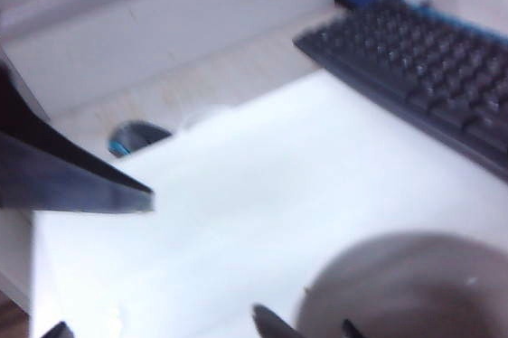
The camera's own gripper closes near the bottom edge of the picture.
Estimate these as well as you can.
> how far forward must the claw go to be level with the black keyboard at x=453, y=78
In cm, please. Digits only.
29.5
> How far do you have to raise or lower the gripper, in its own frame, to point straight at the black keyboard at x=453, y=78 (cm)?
down: 4.2
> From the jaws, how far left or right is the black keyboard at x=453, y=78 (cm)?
right: 18.8
